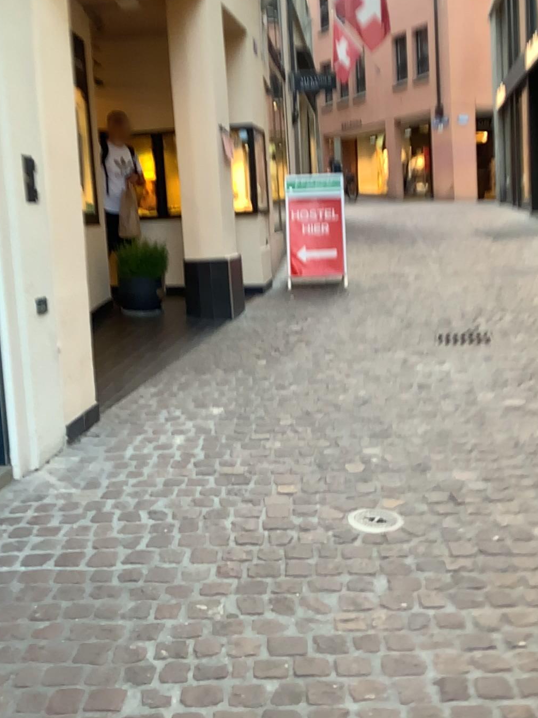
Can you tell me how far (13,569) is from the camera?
2.86 m

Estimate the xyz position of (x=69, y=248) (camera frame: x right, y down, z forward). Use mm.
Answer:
(-968, -534, 4117)

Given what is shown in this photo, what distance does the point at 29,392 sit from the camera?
377 cm

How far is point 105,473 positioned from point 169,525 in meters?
0.66

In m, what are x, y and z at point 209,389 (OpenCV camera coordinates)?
(-0.34, 0.17, 4.91)

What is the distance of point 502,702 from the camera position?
212 cm

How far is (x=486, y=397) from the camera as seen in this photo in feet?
14.9

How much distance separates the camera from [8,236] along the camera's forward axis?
12.0ft

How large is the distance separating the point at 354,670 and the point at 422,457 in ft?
5.31

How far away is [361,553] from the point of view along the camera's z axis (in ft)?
9.52

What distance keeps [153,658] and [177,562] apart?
560 mm

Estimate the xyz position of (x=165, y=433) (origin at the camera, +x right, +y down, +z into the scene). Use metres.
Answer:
(-0.51, 0.36, 4.22)

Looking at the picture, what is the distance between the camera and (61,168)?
159 inches

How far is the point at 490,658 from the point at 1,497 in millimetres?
2051

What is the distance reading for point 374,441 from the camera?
13.1 ft

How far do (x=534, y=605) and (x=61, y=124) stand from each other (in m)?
2.94

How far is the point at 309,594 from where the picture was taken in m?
2.65
